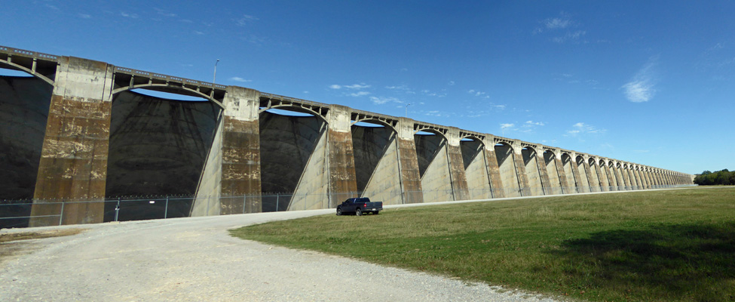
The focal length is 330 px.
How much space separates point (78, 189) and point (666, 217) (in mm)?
37994

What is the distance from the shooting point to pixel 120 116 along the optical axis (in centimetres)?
3681

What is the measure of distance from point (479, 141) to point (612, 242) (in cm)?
5803

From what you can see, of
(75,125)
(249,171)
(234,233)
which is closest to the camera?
(234,233)

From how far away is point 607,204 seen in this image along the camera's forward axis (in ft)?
66.3

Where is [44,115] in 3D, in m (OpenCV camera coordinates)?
(-32.94, -3.65, 33.50)

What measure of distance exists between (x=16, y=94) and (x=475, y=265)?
44.7 metres

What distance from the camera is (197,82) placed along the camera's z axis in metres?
34.8

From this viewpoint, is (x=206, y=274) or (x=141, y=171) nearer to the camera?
(x=206, y=274)

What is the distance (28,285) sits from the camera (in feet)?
24.0

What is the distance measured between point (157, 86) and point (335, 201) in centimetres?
2261

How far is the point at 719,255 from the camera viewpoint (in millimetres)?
7086

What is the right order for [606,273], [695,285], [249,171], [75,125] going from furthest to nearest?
[249,171], [75,125], [606,273], [695,285]

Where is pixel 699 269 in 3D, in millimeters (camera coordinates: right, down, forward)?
(6396, 2270, 6328)

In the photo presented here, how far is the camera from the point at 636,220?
13094 millimetres

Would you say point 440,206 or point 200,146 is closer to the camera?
point 440,206

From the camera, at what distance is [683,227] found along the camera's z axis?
1064cm

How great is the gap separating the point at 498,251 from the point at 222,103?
113 ft

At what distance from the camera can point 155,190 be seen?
42.7 meters

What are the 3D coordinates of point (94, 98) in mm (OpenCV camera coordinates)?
(-24256, -4657, 29234)

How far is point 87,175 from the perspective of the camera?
89.1ft

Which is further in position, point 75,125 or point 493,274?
point 75,125

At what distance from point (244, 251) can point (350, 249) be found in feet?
12.1
